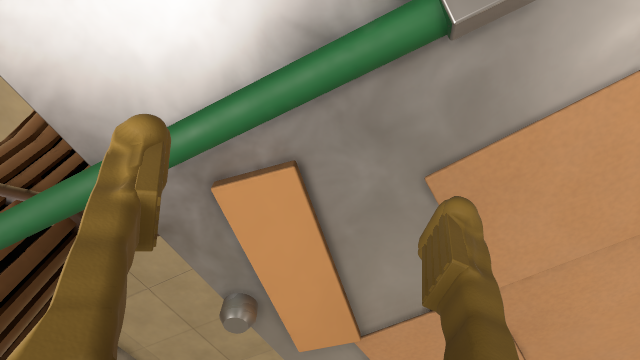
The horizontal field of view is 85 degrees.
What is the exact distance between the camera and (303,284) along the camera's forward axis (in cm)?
32.6

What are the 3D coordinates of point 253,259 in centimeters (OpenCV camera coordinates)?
(-5.9, 7.0, 31.0)

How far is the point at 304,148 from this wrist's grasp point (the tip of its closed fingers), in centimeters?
13.5

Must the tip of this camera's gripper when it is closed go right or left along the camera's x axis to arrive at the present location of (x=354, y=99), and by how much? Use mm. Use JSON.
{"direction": "right", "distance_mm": 29}

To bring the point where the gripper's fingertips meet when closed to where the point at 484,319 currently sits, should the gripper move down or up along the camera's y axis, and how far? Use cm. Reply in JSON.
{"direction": "down", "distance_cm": 3.3}

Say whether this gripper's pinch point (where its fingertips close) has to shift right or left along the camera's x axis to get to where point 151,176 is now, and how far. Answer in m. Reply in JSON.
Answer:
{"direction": "left", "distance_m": 0.041}

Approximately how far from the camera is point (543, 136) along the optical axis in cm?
25.7

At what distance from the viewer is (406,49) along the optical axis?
207mm

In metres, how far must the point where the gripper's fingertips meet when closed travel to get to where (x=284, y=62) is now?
0.130

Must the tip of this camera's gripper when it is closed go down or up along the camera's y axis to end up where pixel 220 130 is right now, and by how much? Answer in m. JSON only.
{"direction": "up", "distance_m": 0.036}

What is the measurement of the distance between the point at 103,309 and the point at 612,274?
1.376 feet

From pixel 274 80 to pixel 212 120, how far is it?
0.049 metres

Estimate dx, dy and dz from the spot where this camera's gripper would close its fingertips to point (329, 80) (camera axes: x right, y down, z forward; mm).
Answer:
(11, -64, 78)

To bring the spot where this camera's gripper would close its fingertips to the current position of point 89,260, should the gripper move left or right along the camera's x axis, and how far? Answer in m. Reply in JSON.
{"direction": "left", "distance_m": 0.041}

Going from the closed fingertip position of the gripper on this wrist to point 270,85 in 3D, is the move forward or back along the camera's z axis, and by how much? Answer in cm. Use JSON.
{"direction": "forward", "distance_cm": 8.2}

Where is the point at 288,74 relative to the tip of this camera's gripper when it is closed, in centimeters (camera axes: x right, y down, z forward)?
(-1.4, -6.8, 8.0)

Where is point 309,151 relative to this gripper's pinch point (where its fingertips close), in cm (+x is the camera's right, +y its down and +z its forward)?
(-0.3, -2.5, 13.3)

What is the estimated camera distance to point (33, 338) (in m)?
0.055

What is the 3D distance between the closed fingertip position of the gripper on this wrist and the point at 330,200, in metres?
0.157

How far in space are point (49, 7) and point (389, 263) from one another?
0.318 meters
